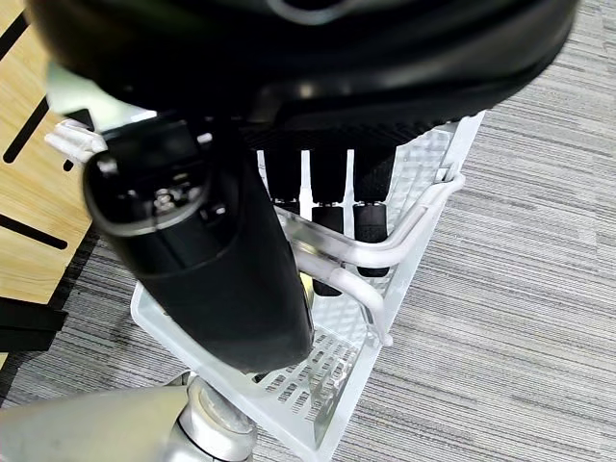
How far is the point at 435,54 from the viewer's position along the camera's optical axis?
45 mm

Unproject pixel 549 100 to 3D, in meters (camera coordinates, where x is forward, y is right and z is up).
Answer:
(0.811, 0.687, 0.396)

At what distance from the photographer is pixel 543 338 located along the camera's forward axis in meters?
0.588

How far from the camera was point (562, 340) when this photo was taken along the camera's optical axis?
58.5cm

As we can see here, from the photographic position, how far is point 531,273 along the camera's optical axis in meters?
0.636

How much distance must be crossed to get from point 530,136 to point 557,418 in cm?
66.8

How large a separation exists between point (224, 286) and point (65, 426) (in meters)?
0.158

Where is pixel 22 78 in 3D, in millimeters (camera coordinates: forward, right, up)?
(434, -434, 248)

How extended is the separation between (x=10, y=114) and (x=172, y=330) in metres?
0.429

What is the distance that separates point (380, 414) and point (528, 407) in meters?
0.282

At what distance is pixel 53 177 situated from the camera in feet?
1.689

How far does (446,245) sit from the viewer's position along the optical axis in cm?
66.7

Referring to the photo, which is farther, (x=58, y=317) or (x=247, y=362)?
(x=58, y=317)

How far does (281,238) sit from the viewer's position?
7.6 cm

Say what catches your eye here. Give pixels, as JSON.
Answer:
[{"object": "basket handles", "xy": [386, 253]}]

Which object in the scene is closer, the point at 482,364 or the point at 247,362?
the point at 247,362

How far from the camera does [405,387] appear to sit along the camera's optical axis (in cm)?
56.9

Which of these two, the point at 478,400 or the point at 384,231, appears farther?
the point at 478,400
